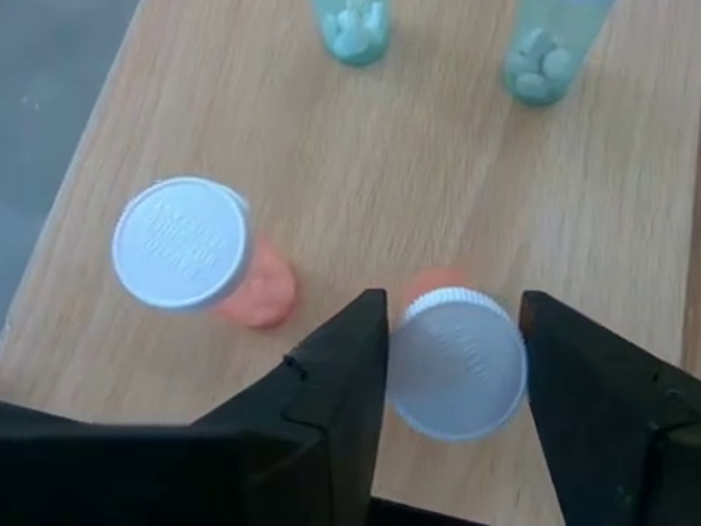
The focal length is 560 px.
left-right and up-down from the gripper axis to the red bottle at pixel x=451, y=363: 3 millimetres to the left and 2 millimetres down.
